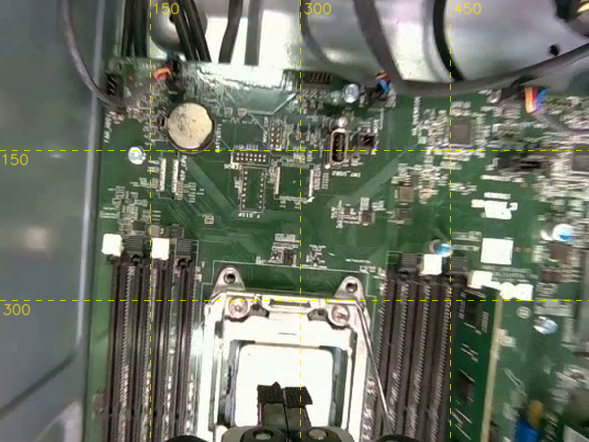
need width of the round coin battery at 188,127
Approx. 2.2 centimetres
